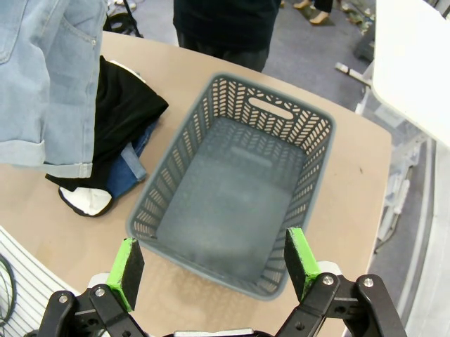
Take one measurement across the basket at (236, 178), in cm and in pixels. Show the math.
Real size ≈ 21.8 cm
Edge pixels: (166, 153), (310, 212)
Apparent size = √((310 - 166)² + (212 - 153)²) = 156 px
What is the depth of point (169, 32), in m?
1.81
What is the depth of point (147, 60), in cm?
57.3
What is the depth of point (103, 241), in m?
0.42
